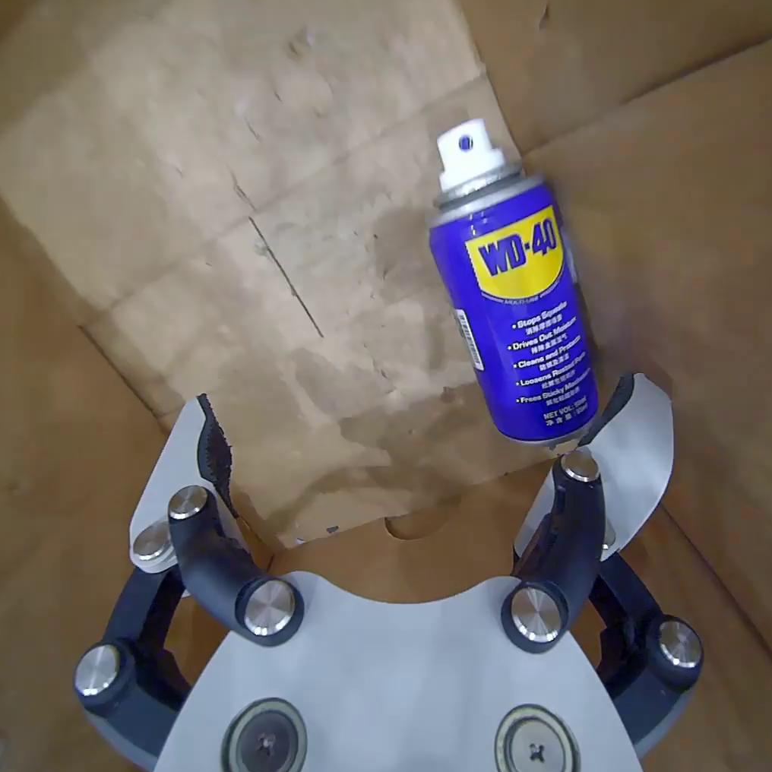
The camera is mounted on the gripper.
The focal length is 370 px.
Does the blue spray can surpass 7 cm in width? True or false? false
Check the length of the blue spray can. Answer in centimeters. In the real world, the longest dimension of the blue spray can is about 12.7 cm.
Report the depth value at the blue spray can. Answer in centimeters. Along the camera's viewing axis, the blue spray can is 12.0 cm out.
